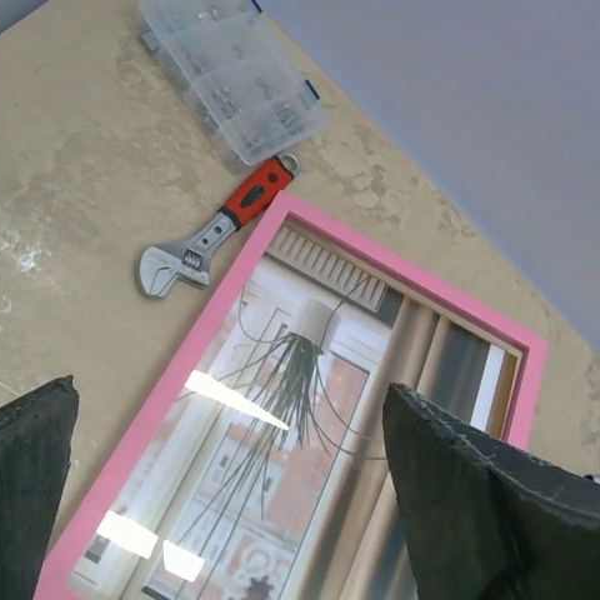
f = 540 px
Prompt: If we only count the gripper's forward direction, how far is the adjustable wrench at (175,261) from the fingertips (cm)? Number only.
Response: 28.6

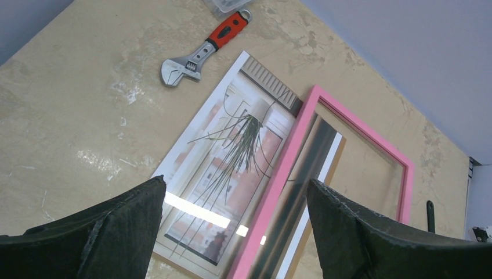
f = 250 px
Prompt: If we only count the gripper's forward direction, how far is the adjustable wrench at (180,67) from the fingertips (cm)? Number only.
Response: 30.2

